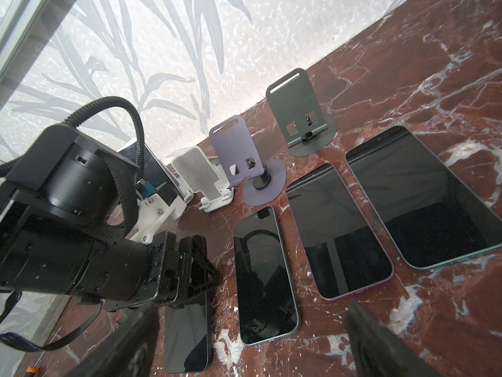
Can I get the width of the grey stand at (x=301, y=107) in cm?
To grasp the grey stand at (x=301, y=107), the gripper must open about 5.9 cm.
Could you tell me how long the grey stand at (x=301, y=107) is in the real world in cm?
The longest measurement of the grey stand at (x=301, y=107) is around 11.2 cm.
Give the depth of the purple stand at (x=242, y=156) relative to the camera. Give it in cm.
The range from the camera to the purple stand at (x=242, y=156) is 29.6 cm.
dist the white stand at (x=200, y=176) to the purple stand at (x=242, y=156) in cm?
The direct distance between the white stand at (x=200, y=176) and the purple stand at (x=242, y=156) works out to 10.0 cm.
